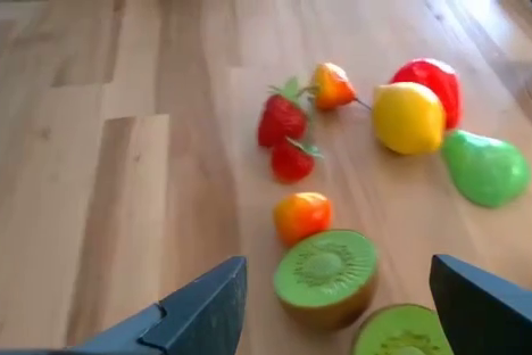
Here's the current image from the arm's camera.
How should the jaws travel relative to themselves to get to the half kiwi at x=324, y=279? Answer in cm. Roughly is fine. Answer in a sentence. Along the gripper's own axes, the half kiwi at x=324, y=279 is offset from the fingertips by 0 cm left, 3 cm down and 5 cm forward.
